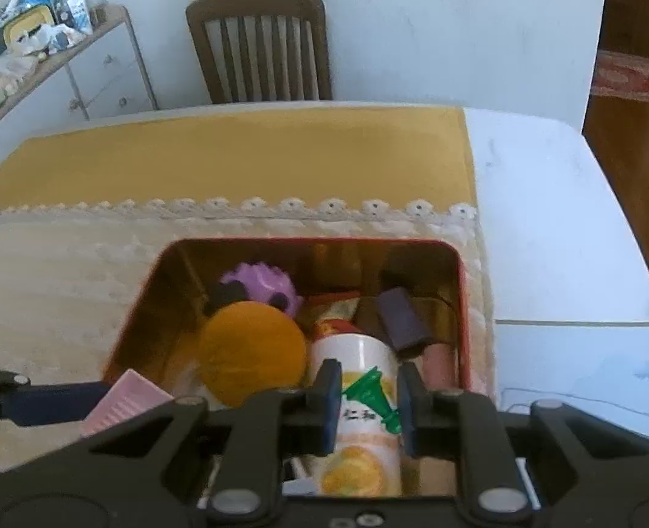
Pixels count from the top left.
The camera sees pixel (544,124) at a depth of 42.4 centimetres.
Along the camera's viewing axis, pixel (406,127) is 43.8 centimetres out.
Comparing pixel (83,328) with pixel (528,48), the nearer to the camera is pixel (83,328).
